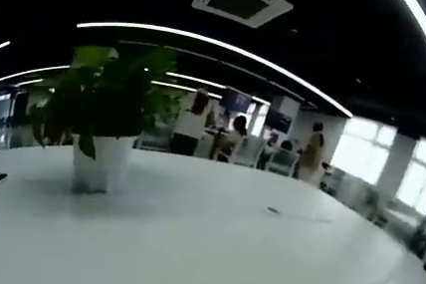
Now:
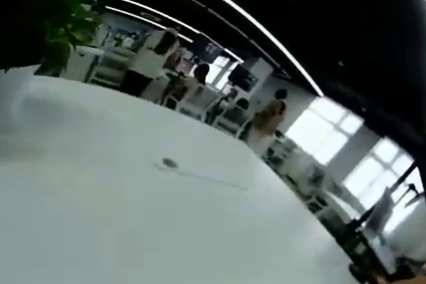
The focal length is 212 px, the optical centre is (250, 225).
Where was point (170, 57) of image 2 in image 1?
[209, 116]
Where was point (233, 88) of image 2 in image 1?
[272, 132]
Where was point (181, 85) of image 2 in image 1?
[224, 140]
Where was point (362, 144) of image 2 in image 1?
[403, 153]
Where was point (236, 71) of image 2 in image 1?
[270, 115]
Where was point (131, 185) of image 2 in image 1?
[261, 230]
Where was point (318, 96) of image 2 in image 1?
[348, 117]
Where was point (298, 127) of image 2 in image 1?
[340, 153]
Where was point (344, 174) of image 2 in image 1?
[395, 188]
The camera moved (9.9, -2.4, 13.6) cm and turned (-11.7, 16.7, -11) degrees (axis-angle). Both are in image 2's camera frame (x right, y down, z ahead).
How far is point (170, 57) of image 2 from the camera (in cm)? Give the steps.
In image 1: (209, 116)
Lens distortion: too large to triangulate
Depth ≈ 177.1 cm
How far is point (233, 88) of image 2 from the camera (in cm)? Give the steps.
In image 1: (272, 132)
Lens distortion: too large to triangulate
Depth ≈ 315.5 cm
